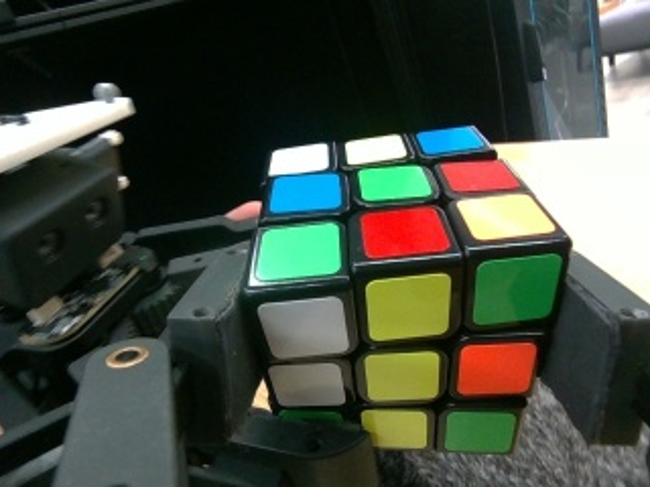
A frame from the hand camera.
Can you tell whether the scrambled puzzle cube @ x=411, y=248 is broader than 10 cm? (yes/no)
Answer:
no
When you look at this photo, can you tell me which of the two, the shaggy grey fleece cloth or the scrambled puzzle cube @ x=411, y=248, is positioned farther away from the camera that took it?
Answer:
the shaggy grey fleece cloth
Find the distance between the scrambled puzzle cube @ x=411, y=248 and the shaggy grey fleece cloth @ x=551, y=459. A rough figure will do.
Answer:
16 cm
